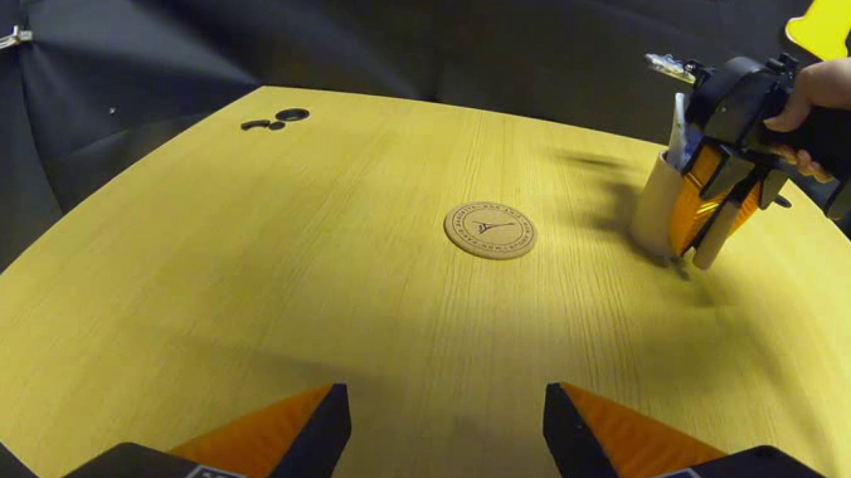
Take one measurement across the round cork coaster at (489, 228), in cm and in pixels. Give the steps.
True size: about 8.8 cm
Edges: (446, 230), (535, 230)
Size in the image = 535 - 446 = 89 px
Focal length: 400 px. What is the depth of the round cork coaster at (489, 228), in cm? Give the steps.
Distance from the camera = focal length * true size / size in the image = 400 * 8.8 / 89 = 39.6 cm
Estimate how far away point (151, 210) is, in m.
0.34
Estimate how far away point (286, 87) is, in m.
0.64
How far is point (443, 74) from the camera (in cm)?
61.1
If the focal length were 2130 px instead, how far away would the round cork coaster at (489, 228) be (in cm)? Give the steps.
Distance from the camera = focal length * true size / size in the image = 2130 * 8.8 / 89 = 210.6 cm
